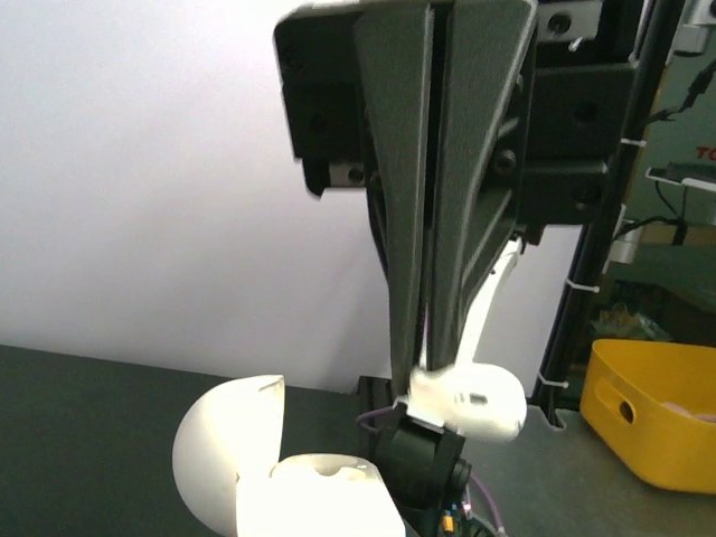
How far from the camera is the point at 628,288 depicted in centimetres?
278.6

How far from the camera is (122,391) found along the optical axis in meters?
0.67

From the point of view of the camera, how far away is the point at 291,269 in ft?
2.43

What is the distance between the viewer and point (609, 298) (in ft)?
9.21

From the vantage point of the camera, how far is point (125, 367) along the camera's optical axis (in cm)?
72.1

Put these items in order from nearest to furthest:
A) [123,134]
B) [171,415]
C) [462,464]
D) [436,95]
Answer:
[436,95]
[462,464]
[171,415]
[123,134]

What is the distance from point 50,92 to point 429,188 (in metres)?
0.74

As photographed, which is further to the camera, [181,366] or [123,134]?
[181,366]

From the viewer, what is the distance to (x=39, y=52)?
2.096 feet

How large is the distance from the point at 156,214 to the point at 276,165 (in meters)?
0.20

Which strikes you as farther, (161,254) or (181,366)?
(181,366)

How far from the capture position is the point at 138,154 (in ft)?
2.25

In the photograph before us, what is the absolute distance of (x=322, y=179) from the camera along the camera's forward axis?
0.18 metres

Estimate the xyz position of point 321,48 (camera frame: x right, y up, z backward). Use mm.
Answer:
(-11, 63, -139)

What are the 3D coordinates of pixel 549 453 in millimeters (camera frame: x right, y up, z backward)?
(262, -255, -684)

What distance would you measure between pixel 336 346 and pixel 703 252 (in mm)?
2673

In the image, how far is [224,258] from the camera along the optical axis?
734 millimetres

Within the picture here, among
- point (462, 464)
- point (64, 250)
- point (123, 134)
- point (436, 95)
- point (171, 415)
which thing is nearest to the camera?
point (436, 95)

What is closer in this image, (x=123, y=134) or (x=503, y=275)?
(x=503, y=275)

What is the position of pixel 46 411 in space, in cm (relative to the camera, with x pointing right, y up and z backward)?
(-40.4, -18.5, -59.7)

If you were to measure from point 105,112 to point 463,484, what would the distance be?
654 mm

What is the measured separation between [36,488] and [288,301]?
0.40m

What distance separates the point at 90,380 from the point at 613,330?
9.359 ft
